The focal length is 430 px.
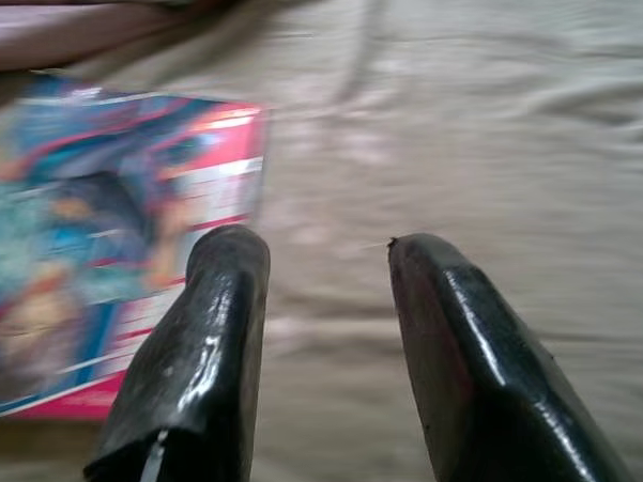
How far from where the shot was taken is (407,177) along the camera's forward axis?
28.4cm

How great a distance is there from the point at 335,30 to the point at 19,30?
0.24m

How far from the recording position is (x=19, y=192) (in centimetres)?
25.3

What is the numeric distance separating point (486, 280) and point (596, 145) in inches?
11.94

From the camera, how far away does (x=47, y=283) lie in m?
0.23

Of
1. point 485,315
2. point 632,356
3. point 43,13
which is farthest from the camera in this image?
point 43,13

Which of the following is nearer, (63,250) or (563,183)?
(63,250)

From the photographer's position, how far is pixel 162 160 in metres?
0.27

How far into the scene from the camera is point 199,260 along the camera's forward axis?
0.08 metres

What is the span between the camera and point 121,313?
220 millimetres

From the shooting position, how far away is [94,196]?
0.26m

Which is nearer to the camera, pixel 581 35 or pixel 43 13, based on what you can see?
pixel 43 13

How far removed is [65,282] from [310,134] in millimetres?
177

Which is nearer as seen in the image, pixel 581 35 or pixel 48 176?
pixel 48 176

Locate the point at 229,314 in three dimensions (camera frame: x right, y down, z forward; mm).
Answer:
(-14, 11, 63)

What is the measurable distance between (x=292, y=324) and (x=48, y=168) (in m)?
0.18

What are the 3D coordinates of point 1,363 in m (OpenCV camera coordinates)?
(-0.153, 0.059, 0.204)

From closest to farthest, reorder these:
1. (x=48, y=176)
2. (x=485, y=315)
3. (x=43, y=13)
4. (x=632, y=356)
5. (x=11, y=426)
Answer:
(x=485, y=315)
(x=11, y=426)
(x=632, y=356)
(x=48, y=176)
(x=43, y=13)

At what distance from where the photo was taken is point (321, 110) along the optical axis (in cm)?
31.3

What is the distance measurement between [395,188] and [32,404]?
0.23 m

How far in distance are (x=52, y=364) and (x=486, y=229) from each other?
24.8cm

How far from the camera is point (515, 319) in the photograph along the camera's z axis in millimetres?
65

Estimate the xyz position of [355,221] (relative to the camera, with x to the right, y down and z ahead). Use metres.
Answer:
(0.021, -0.012, 0.263)
